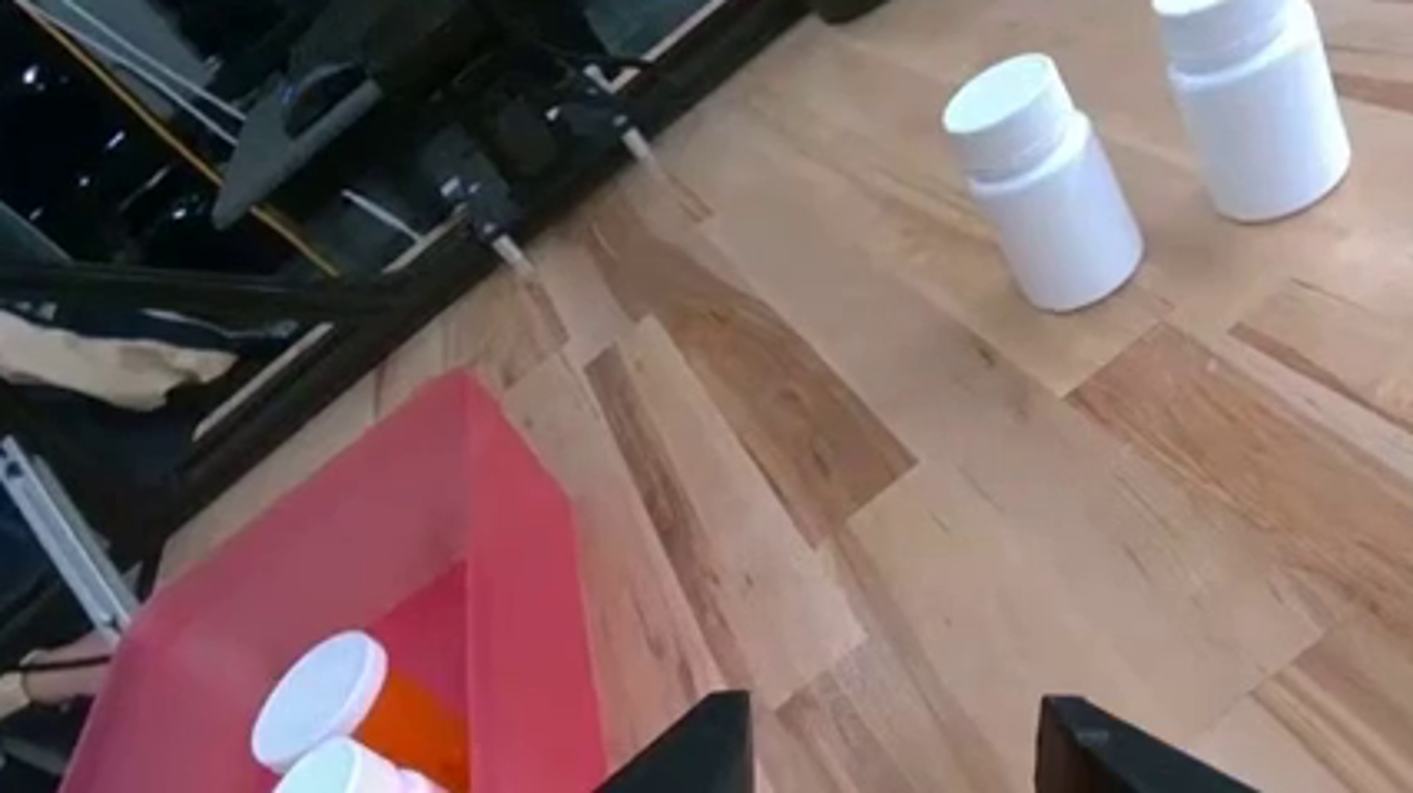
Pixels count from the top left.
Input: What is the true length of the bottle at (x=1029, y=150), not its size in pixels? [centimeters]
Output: 7.9 cm.
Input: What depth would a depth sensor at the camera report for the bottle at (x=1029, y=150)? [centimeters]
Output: 31.8 cm.
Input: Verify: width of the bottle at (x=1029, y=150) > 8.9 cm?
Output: No.
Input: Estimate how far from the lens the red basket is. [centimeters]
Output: 45.9 cm.
